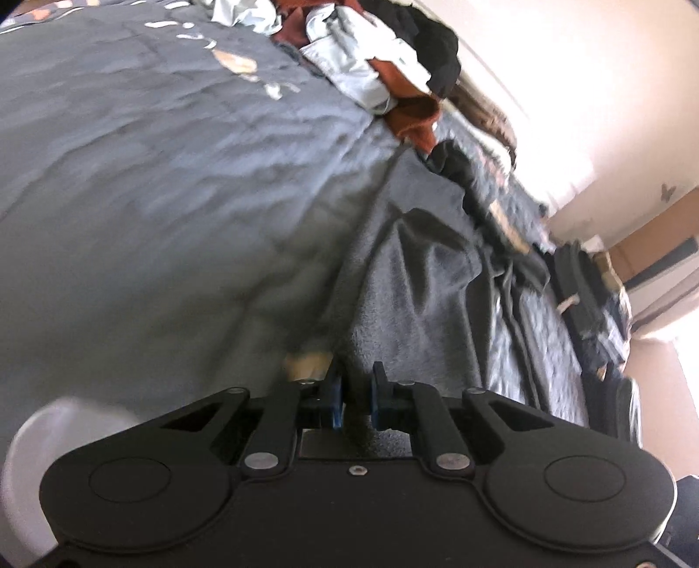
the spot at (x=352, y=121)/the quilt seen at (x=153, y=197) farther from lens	spot at (x=352, y=121)
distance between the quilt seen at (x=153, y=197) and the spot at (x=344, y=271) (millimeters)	132
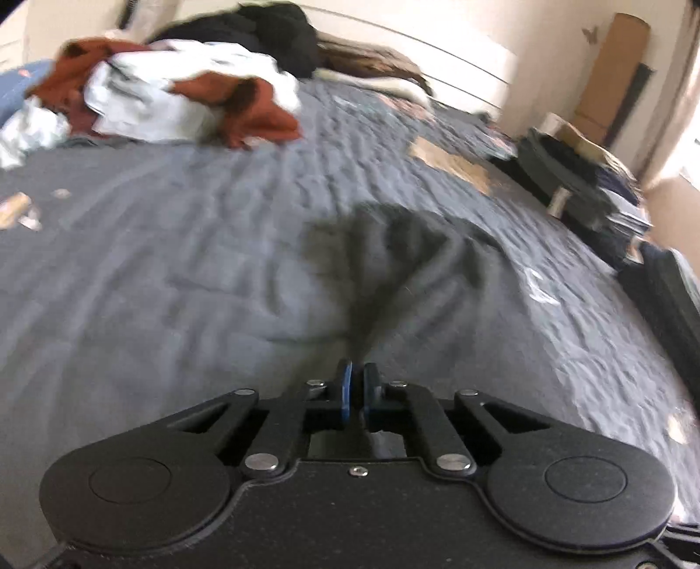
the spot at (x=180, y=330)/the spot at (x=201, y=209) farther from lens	spot at (x=201, y=209)
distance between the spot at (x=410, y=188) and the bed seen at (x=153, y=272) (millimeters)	360
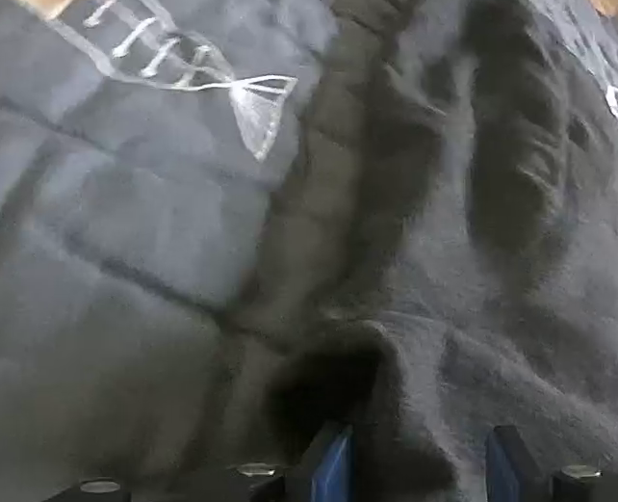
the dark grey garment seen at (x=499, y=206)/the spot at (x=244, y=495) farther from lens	dark grey garment seen at (x=499, y=206)
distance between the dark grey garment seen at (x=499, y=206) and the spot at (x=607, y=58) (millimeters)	423
